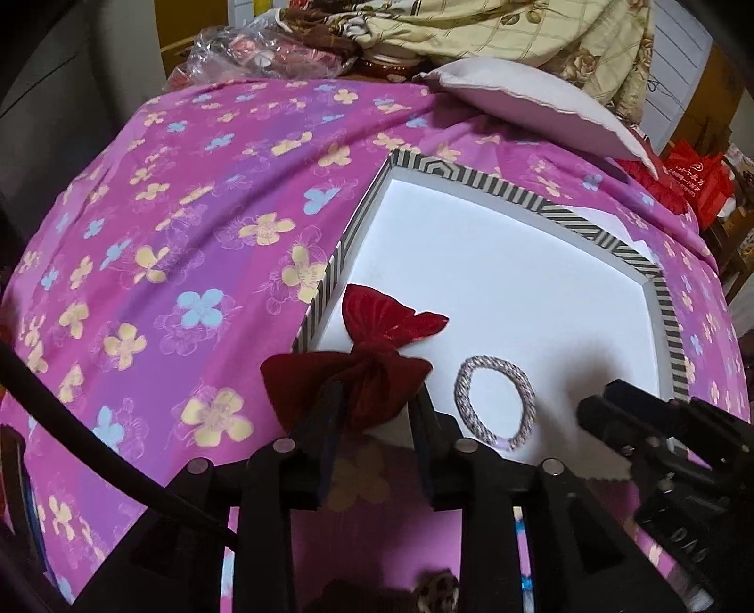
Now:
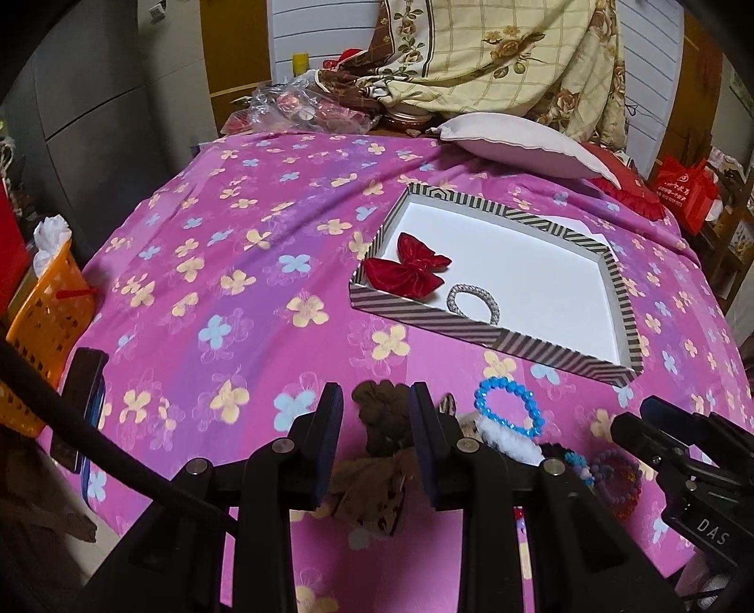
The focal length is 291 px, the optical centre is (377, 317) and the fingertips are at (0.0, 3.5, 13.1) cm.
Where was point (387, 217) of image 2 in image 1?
[355, 214]
